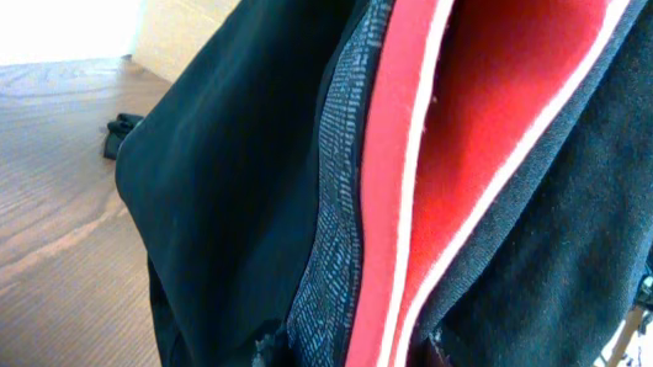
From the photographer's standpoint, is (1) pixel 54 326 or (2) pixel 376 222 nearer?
(2) pixel 376 222

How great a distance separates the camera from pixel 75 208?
48.9cm

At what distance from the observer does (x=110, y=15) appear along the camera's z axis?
2.869ft

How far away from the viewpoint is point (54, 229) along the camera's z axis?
0.448 m

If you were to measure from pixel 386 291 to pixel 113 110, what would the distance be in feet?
2.566

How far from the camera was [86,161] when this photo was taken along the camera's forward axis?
574 mm

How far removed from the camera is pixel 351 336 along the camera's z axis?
0.075 metres

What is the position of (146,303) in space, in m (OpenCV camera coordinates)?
(-0.182, 0.122, 0.414)

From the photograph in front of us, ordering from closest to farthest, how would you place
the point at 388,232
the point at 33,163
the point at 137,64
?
the point at 388,232 → the point at 33,163 → the point at 137,64

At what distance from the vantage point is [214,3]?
0.883m

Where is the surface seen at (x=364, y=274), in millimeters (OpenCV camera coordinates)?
(7, 17, 73)

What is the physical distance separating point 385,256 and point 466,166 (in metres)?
0.023

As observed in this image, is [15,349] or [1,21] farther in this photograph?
[1,21]

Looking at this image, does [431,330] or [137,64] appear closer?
[431,330]

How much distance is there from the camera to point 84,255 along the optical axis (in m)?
0.435

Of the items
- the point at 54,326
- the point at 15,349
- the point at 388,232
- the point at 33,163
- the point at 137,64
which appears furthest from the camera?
the point at 137,64

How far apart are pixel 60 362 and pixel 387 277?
0.368 m

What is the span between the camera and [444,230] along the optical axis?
7.4 cm

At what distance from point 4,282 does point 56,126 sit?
1.037 ft

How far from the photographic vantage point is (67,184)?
1.700 feet

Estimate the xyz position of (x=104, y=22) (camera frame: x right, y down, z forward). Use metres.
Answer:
(-0.459, -0.332, 0.870)

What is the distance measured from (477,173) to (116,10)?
100.4 cm

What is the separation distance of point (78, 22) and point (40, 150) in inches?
14.90
